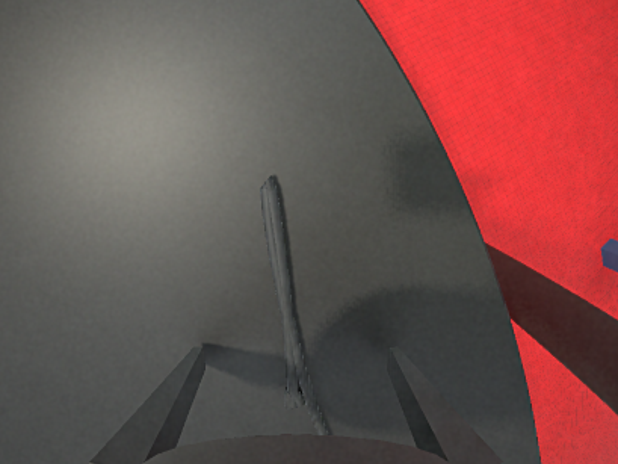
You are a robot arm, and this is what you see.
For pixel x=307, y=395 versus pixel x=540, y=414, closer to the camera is pixel x=307, y=395.
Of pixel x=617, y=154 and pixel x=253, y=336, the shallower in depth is pixel x=253, y=336.
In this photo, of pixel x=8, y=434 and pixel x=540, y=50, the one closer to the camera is pixel x=8, y=434.
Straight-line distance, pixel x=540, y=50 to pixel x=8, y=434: 62 inches.
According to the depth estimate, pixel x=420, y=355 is 6 inches from the camera.
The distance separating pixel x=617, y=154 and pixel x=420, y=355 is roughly 65 inches.
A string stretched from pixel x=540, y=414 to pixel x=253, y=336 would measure 82 inches.
